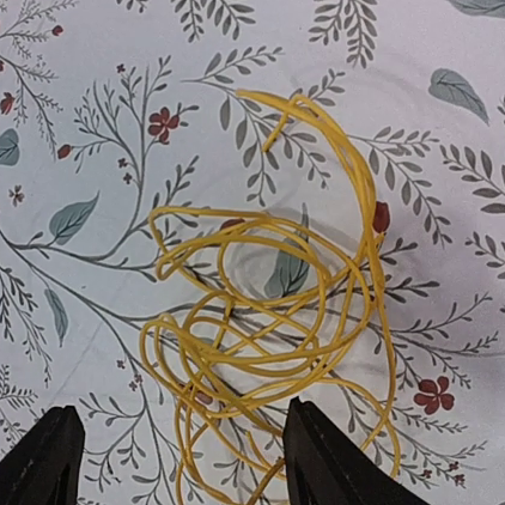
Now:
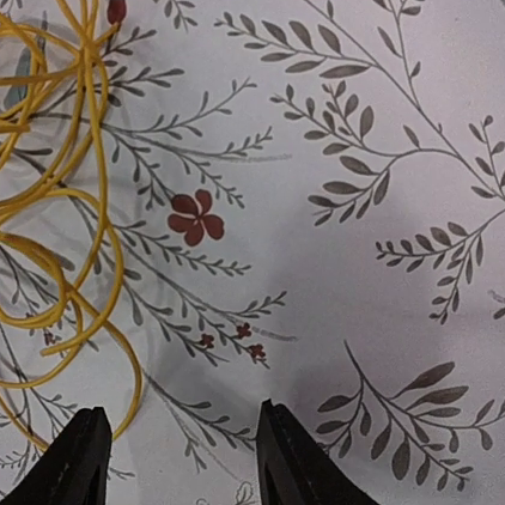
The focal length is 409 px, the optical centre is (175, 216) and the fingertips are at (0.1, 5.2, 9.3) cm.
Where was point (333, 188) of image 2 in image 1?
out of view
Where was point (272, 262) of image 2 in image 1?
[483, 423]
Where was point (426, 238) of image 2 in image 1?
out of view
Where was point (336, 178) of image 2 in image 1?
out of view
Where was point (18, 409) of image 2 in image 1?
out of view
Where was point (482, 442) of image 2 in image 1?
out of view
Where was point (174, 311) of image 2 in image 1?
[407, 456]
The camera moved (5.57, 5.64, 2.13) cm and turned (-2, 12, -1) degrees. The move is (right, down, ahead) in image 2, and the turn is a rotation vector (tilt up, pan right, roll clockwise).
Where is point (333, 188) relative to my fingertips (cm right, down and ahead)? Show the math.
Same point in image 1: out of view, so can't triangulate
Depth by eye ≈ 9.4 cm
Right of the camera ≈ 3.8 cm
Down from the camera ≈ -0.7 cm
From the fingertips = (right, down, depth) - fingertips = (3.8, -0.7, 9.4) - (0.1, 5.2, 9.3) = (3.7, -5.9, 0.1) cm
Between the fingers? no
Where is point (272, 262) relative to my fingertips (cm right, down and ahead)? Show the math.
Same point in image 1: (483, 423)
Lens distortion: too large to triangulate
Depth by eye ≈ 9.9 cm
Right of the camera = (x - centre x) * depth / focal length = (272 - 175) * 9.9 / 409 = 2.3 cm
Down from the camera = (y - centre y) * depth / focal length = (262 - 216) * 9.9 / 409 = 1.1 cm
From the fingertips = (right, down, depth) - fingertips = (2.3, 1.1, 9.9) - (0.1, 5.2, 9.3) = (2.2, -4.1, 0.6) cm
Between the fingers? no
